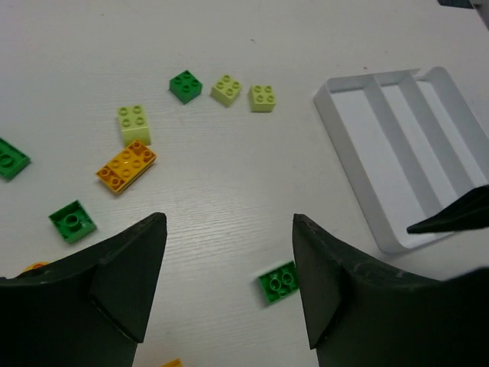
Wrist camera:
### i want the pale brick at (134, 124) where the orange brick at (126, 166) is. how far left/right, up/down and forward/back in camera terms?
left: 0.003 m, then down: 0.052 m, then back: 0.020 m

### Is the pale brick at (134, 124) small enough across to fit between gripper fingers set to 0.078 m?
yes

